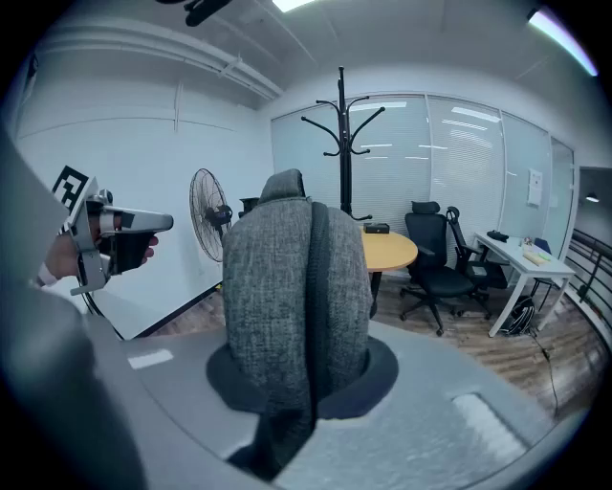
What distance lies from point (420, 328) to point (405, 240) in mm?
857

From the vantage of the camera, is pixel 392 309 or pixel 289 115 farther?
pixel 289 115

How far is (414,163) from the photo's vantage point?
1319 mm

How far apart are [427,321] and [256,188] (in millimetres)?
2721

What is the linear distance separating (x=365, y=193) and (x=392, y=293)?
4.167ft

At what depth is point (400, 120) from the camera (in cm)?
121.0

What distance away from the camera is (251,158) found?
1.930 m

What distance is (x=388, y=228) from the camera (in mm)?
1325

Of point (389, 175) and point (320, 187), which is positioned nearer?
point (389, 175)

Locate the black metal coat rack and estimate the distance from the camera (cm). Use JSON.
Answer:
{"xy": [342, 144], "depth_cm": 58.8}

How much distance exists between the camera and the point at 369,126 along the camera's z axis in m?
1.394

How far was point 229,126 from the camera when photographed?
5.023 ft

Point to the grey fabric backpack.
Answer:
[286, 278]

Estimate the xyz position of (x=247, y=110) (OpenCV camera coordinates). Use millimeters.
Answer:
(-910, -1992, 1694)

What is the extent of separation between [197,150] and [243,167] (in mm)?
664

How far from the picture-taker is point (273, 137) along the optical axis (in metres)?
1.971

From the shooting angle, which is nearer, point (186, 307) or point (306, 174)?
point (186, 307)

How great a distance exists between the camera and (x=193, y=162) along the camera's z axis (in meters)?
1.274

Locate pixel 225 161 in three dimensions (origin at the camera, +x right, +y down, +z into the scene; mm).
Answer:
(-1050, -1015, 1597)
